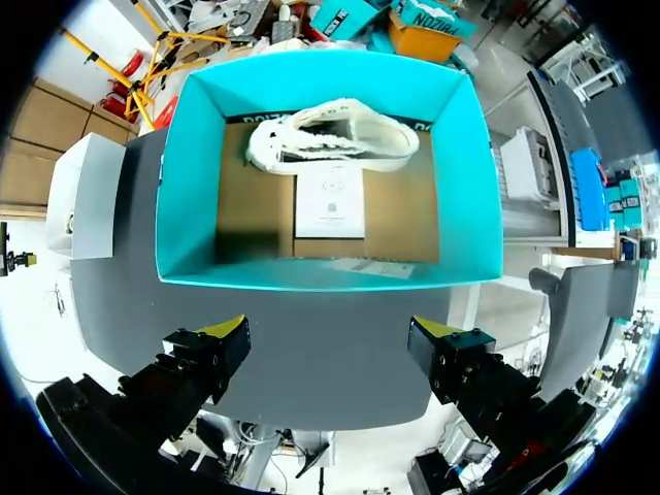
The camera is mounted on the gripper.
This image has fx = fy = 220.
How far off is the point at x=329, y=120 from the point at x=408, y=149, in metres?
About 0.13 metres.
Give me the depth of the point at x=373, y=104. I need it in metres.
About 0.29 metres.
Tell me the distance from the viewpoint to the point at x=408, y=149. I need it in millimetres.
About 295 millimetres.
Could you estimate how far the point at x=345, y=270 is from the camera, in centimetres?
About 26 centimetres.
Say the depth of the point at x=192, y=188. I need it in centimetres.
About 26 centimetres.
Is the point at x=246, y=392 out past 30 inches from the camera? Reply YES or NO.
NO.
